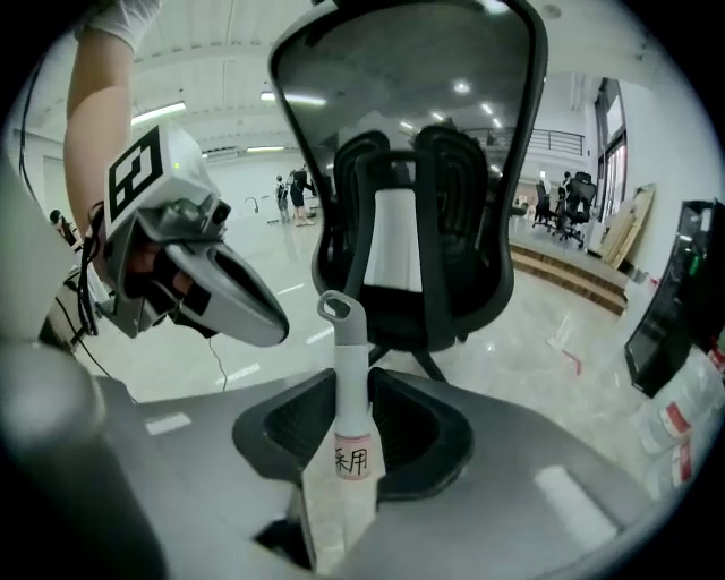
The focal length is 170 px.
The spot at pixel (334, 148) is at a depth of 30.4 cm.
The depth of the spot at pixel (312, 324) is 102.6 cm.
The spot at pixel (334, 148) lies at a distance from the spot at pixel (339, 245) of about 22.6 cm.
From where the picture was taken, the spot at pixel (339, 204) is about 38.6 cm away.
